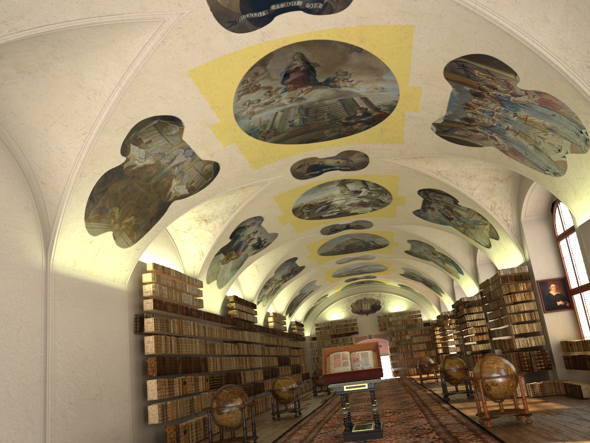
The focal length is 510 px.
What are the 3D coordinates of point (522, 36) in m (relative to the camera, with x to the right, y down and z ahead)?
(3.78, -3.23, 8.47)

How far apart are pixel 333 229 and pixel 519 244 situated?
8.89 m

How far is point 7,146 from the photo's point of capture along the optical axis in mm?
9564

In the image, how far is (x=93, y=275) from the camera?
38.3ft

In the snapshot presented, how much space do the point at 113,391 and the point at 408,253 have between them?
1936cm

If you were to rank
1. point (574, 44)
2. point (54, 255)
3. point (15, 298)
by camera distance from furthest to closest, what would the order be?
point (54, 255) → point (15, 298) → point (574, 44)

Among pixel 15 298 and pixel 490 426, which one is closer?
pixel 15 298

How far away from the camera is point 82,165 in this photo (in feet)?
32.4

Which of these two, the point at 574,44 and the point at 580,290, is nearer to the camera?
the point at 574,44

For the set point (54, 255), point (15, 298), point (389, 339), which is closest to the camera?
point (15, 298)

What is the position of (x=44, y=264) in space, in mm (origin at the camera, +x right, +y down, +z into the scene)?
(-4948, 645, 10074)

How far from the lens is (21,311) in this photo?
30.3ft

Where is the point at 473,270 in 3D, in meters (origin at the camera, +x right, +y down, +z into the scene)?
(8.37, 1.80, 23.89)

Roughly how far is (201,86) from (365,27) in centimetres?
337

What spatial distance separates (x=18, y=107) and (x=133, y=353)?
6.81m

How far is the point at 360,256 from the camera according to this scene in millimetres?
30383

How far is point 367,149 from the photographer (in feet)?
48.2

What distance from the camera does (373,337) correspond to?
4098 centimetres

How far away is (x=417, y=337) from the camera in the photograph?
130ft

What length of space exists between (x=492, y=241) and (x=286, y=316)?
1849 centimetres

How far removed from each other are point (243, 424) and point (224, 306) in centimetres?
1105

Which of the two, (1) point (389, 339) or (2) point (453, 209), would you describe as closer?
(2) point (453, 209)

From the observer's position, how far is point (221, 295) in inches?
810
